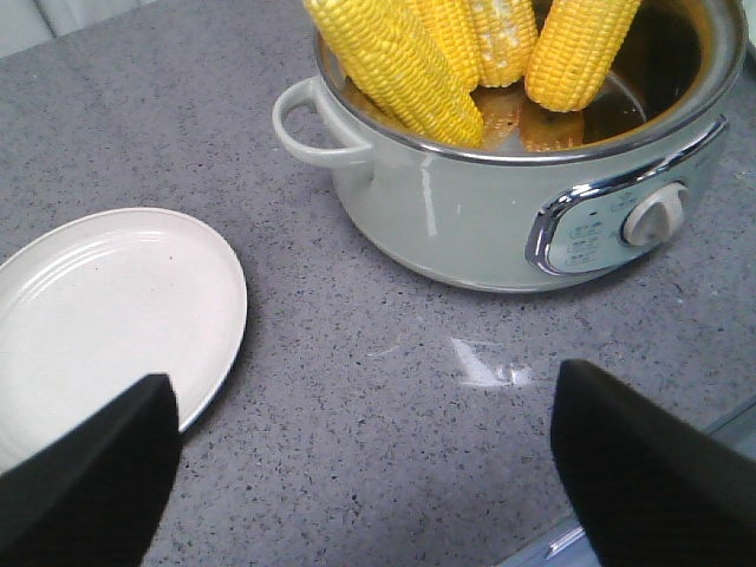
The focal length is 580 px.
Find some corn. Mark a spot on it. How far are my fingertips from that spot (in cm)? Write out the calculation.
Where the fingertips would meet: at (365, 405), depth ≈ 12.0 cm
Corn: at (584, 32), depth ≈ 35.3 cm
Forward = object depth - fingertip depth = 35.3 - 12.0 = 23.3 cm
Right of the fingertips ≈ 13.1 cm
Down from the fingertips ≈ -16.6 cm
Straight-line distance = sqrt(forward^2 + right^2 + down^2) = sqrt(23.3^2 + 13.1^2 + (-16.6)^2) = 31.5 cm
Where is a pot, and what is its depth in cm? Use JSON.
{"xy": [504, 217], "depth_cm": 30.1}
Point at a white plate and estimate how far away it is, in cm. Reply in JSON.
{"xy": [124, 294], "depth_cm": 41.2}
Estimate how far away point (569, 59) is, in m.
0.36
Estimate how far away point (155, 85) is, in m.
0.56
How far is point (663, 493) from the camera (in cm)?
8.3
